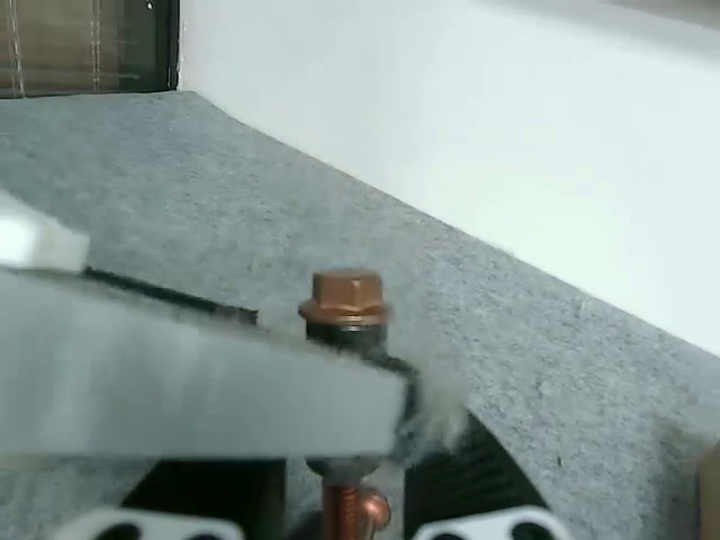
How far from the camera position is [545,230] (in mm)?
469

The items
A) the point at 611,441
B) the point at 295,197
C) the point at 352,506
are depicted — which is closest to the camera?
the point at 352,506

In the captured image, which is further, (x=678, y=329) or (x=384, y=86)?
(x=384, y=86)

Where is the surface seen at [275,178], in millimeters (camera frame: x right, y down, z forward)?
(-102, -96, 529)

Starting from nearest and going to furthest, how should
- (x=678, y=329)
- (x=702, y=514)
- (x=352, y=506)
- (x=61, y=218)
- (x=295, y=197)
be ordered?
(x=352, y=506), (x=702, y=514), (x=61, y=218), (x=678, y=329), (x=295, y=197)

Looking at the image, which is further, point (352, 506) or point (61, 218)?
point (61, 218)

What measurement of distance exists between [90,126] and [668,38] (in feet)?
1.794

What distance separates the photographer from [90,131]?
0.533 metres

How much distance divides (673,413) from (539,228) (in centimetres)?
19.3

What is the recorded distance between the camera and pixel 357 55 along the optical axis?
0.530 m

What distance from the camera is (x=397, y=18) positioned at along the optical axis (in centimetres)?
49.1

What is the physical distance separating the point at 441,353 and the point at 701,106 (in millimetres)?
265

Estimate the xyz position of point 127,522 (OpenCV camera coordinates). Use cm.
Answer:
(-3.3, 3.4, 6.9)

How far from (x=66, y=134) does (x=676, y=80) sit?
552 millimetres

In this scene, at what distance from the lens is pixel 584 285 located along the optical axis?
46.1cm

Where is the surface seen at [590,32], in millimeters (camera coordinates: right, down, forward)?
(170, -187, 398)

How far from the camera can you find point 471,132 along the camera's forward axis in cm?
48.1

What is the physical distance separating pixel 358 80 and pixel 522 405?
0.378 metres

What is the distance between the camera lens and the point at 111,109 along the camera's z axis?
0.598 meters

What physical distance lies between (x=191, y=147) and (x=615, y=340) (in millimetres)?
457

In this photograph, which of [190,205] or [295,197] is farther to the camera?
[295,197]

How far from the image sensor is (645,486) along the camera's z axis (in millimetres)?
281

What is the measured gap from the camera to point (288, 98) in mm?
604
